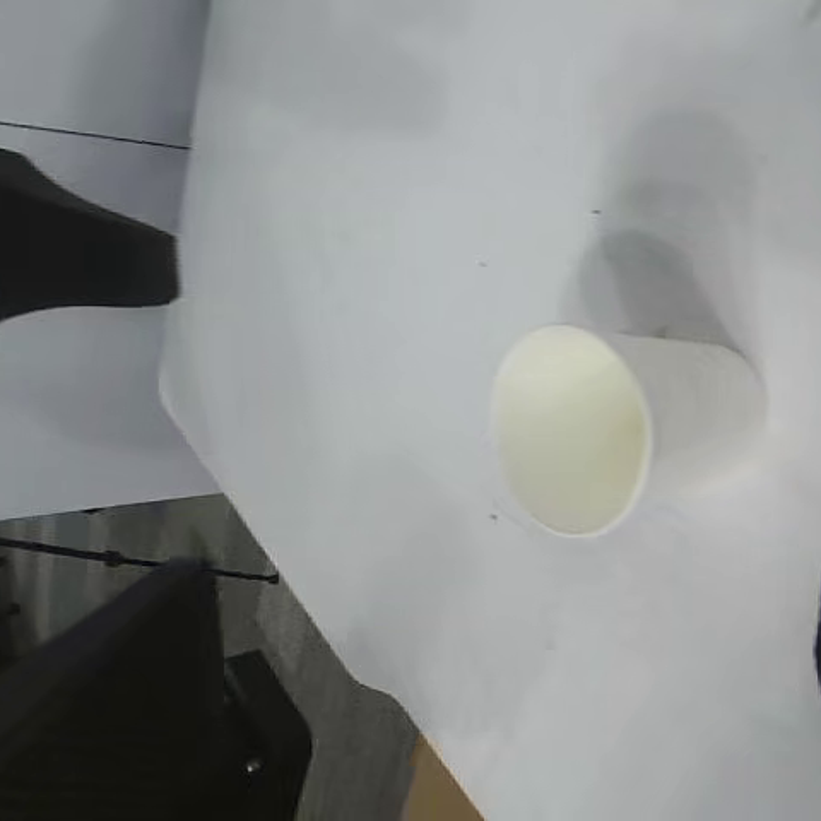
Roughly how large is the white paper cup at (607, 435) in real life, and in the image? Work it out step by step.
True size ≈ 9.4 cm
Endpoints: (492, 420), (751, 454)
Size in the image = √((751 − 492)² + (454 − 420)²) = 261 px
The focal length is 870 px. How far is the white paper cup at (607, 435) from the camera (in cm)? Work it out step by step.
Depth = focal length × true size / size in the image = 870 × 9.4 / 261 = 31.3 cm
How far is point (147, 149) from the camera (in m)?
0.75
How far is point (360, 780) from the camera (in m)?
2.10
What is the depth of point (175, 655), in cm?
10.5
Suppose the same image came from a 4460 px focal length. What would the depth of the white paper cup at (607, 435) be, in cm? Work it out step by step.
Depth = focal length × true size / size in the image = 4460 × 9.4 / 261 = 160.6 cm
